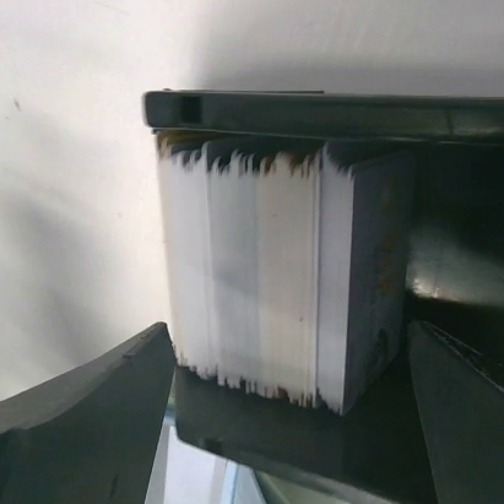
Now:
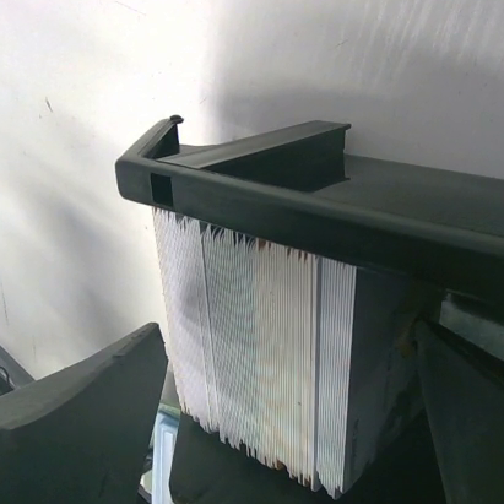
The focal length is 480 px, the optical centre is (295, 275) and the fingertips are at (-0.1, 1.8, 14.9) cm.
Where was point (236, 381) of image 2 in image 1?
[237, 316]
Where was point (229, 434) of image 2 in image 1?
[228, 374]
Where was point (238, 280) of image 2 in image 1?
[242, 215]
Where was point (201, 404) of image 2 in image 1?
[200, 350]
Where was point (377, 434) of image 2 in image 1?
[366, 363]
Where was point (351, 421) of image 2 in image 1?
[350, 334]
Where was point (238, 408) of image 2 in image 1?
[238, 344]
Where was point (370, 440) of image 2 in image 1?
[362, 367]
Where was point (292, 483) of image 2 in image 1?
[292, 409]
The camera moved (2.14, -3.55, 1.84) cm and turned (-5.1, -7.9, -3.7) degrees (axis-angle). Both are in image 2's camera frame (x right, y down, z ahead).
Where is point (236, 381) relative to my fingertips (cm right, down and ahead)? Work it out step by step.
Same point in image 1: (237, 316)
Lens distortion: small
Without the rotation = (237, 316) rotated by (5.1, 7.9, 3.7) degrees = (302, 271)
Parallax in y = 271 - 381 = -110 px
Pixels from centre = 271 - 275 = -4 px
Depth = (focal length * move down - pixels from centre * move ahead) / parallax = (480 * (-3.55) - (-4) * 1.84) / (-110) = (-1704 - (-7.36)) / (-110) = -1696.64 / (-110) = 15.4 cm
Right of the camera = (x - centre x) * depth / focal length = (236 - 295) * 15.4 / 480 = -1.9 cm
Down from the camera = (y - centre y) * depth / focal length = (381 - 275) * 15.4 / 480 = 3.4 cm
Offset = (right, down, depth) - fingertips = (-1.9, 3.4, 15.4) - (-0.1, 1.8, 14.9) = (-1.8, 1.6, 0.5) cm
Would the fingertips close on that exact spot? maybe
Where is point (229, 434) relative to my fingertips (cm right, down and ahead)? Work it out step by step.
Same point in image 1: (228, 374)
Lens distortion: small
Without the rotation = (228, 374) rotated by (5.1, 7.9, 3.7) degrees = (290, 327)
Parallax in y = 327 - 434 = -107 px
Pixels from centre = 327 - 275 = 52 px
Depth = (focal length * move down - pixels from centre * move ahead) / parallax = (480 * (-3.55) - 52 * 1.84) / (-107) = (-1704 - 95.68) / (-107) = -1799.68 / (-107) = 16.8 cm
Right of the camera = (x - centre x) * depth / focal length = (229 - 295) * 16.8 / 480 = -2.3 cm
Down from the camera = (y - centre y) * depth / focal length = (434 - 275) * 16.8 / 480 = 5.6 cm
Offset = (right, down, depth) - fingertips = (-2.3, 5.6, 16.8) - (-0.1, 1.8, 14.9) = (-2.2, 3.8, 1.9) cm
Would the fingertips close on that exact spot? no
